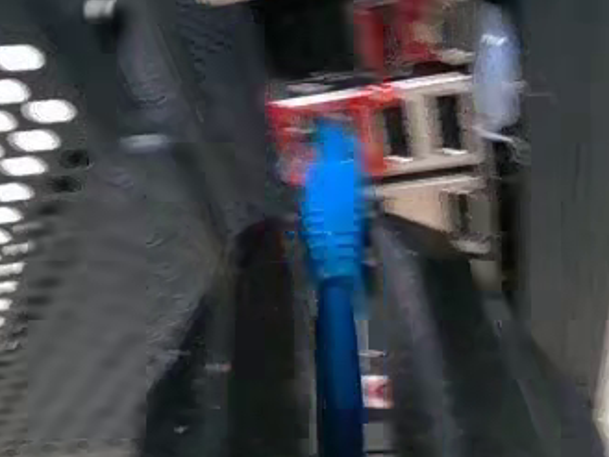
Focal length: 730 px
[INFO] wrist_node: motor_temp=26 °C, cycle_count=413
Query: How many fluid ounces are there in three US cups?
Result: There are 24 US fluid ounces in three US cups.
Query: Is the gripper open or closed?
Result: It looks partly open, with a gap between its dark fingers.
Query: Give me the range from the camera to point (73, 160). Round it. Say it as you would aloud.
Result: Twelve centimetres.
Query: What distance is point (358, 82) from the camera at? Round it. Say it as you would aloud.
Result: Twelve centimetres.
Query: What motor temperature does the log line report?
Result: 26 °C
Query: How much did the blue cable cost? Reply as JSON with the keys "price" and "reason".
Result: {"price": null, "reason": "The price can't be told from the photo."}
Query: Next: the spot near (385, 43) or point (4, 348), which is closer to the camera?
Result: The spot near (385, 43).
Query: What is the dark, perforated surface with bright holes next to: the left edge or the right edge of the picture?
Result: The left edge
